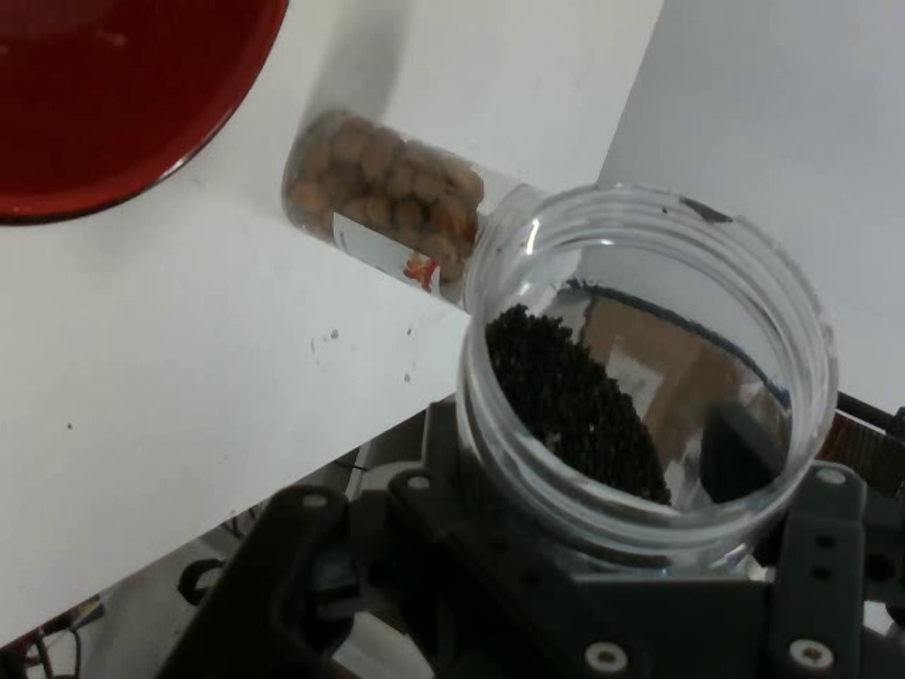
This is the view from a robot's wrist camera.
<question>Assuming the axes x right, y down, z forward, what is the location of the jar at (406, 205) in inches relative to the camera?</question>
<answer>-0.8, -2.3, 14.8</answer>
